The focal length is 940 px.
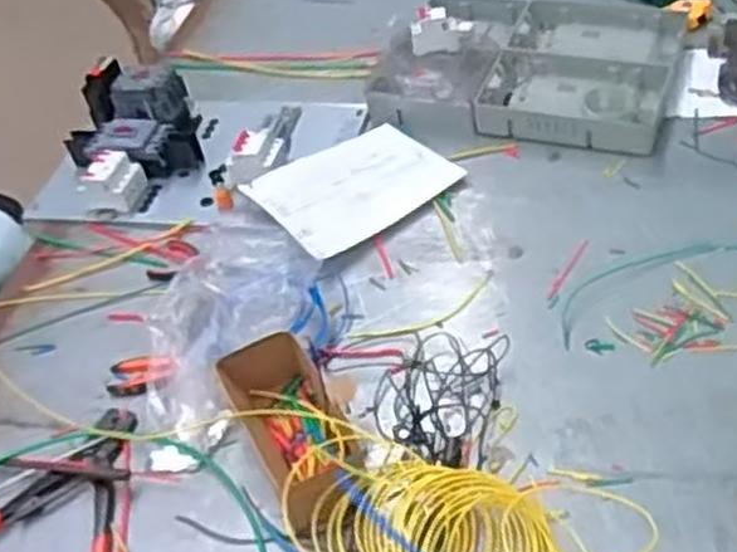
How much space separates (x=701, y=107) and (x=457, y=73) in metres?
0.404

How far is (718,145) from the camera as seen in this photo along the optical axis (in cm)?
142.0

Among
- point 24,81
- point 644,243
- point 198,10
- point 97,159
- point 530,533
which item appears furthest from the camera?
point 24,81

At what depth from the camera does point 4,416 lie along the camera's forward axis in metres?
1.275

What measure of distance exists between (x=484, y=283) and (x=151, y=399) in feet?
1.529

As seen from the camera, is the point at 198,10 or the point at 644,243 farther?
the point at 198,10

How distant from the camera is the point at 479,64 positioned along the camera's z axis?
62.56 inches

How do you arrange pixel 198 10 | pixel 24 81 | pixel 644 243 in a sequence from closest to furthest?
pixel 644 243 < pixel 198 10 < pixel 24 81

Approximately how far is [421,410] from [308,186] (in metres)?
0.464

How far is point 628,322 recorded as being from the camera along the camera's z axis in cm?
121.6

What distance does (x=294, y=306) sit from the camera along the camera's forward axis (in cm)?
126.5

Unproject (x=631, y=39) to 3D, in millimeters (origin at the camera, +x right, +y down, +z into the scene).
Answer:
(464, -417, 1610)

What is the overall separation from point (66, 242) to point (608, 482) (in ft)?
3.006

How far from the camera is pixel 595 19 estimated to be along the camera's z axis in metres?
1.656

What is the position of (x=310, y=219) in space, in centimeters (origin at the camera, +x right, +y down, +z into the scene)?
(-8.4, -8.4, 141.1)

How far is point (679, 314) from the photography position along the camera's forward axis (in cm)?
120.7

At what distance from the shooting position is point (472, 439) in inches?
44.51

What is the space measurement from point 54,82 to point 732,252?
192.6cm

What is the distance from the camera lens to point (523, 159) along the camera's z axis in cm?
147.1

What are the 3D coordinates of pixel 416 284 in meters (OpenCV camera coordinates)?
(0.070, 0.012, 1.331)

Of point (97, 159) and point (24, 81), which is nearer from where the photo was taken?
point (97, 159)

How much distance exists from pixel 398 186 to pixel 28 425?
608 mm

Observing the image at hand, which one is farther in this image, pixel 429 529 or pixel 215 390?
pixel 215 390
